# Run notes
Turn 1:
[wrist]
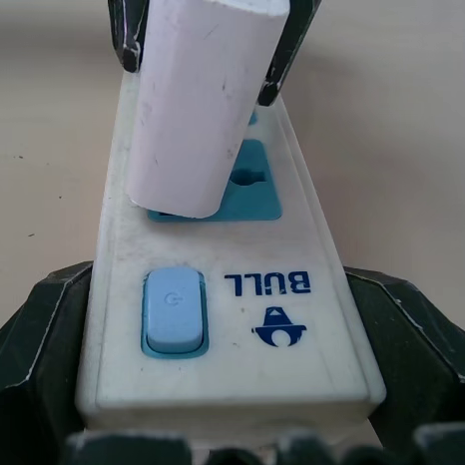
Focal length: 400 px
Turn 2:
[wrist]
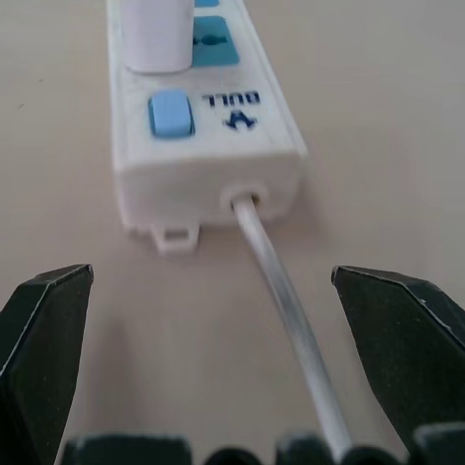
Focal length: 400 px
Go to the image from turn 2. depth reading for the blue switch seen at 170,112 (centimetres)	12.1
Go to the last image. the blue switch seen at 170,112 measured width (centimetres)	1.3
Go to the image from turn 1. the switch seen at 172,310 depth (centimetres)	7.7
